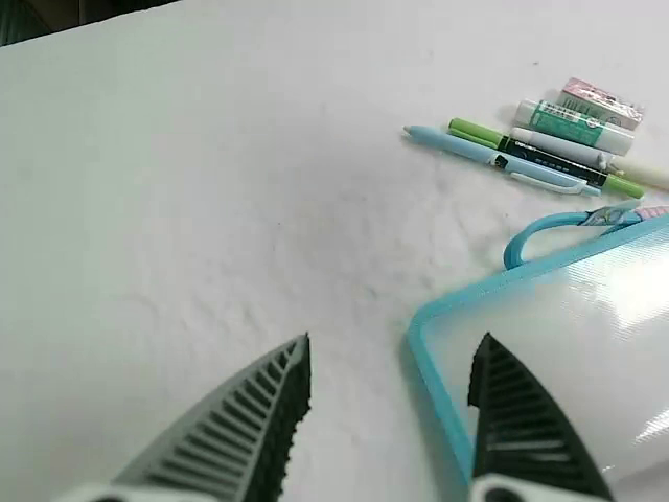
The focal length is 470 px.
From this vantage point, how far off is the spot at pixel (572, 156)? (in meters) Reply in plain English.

The spot at pixel (572, 156) has a depth from the camera of 0.339 m.

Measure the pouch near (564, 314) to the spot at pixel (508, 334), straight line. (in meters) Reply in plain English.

Measured point to point, the pouch near (564, 314) and the spot at pixel (508, 334) are 0.038 m apart.

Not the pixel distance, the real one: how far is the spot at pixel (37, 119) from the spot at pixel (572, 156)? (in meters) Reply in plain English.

The spot at pixel (37, 119) and the spot at pixel (572, 156) are 0.434 m apart.

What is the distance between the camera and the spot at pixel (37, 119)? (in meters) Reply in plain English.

The camera is separated from the spot at pixel (37, 119) by 0.407 m.

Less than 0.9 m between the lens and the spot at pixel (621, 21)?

Yes.

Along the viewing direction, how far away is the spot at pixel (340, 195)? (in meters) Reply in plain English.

Measured from the camera, the spot at pixel (340, 195) is 0.349 m away.

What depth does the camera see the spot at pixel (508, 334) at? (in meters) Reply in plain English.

From the lens, the spot at pixel (508, 334) is about 0.295 m away.

